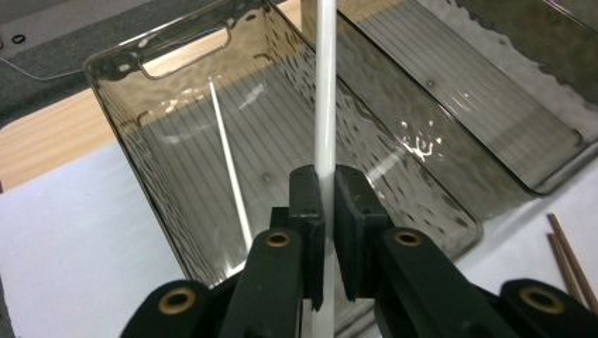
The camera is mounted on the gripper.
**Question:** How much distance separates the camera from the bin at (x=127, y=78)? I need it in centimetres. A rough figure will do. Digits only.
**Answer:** 26

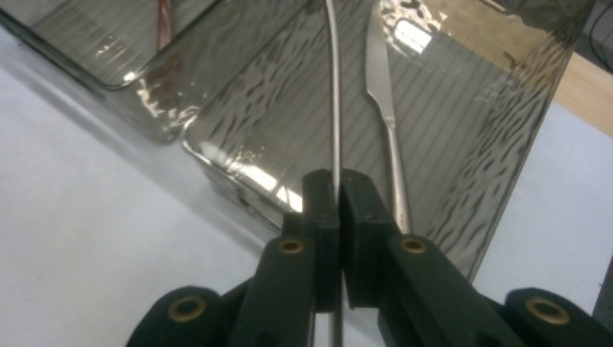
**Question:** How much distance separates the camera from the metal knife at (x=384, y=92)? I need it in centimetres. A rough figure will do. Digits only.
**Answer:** 26

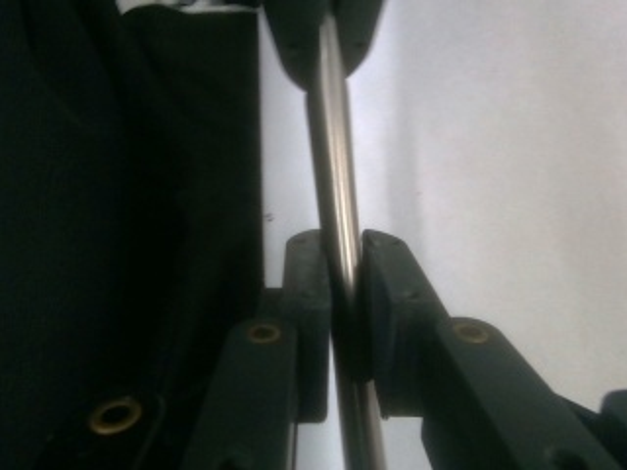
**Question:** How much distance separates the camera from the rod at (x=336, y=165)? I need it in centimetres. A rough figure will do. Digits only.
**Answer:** 9

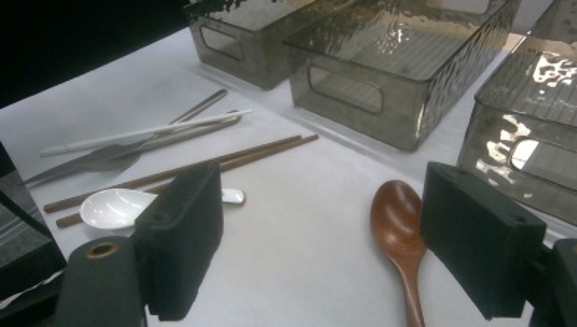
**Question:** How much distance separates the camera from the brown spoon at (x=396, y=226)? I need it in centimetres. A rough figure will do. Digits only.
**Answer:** 23

